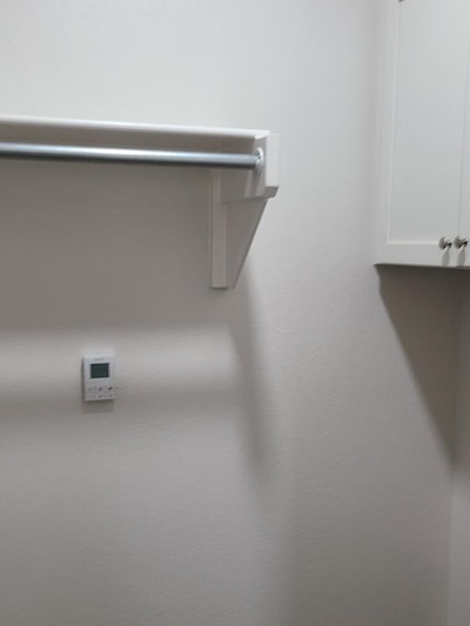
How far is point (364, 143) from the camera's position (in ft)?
6.53

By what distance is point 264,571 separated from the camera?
1982 mm

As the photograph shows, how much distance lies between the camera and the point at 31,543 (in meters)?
1.77

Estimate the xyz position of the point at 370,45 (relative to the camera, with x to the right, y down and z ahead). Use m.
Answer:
(0.35, -0.69, 1.97)

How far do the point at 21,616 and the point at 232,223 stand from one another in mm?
1094

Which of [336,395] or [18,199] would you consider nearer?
[18,199]

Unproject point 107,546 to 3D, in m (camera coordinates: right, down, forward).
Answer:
(-0.32, 0.59, 1.83)

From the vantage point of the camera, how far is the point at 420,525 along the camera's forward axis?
6.99ft

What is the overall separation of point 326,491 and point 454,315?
62 centimetres

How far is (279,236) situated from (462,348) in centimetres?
64

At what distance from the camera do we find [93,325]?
178 centimetres

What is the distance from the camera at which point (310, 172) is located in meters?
1.95

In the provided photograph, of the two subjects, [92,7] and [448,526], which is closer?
[92,7]

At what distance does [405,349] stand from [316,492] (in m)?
0.47

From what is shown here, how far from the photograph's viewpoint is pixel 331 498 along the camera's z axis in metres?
2.04

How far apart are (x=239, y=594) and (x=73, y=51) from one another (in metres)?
1.44

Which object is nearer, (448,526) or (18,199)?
(18,199)

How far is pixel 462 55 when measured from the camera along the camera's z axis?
1.66m

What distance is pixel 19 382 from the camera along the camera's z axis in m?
1.73

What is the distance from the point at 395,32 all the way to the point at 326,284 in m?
0.65

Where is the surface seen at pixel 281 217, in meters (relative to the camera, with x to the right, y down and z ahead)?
(0.12, -0.24, 1.93)
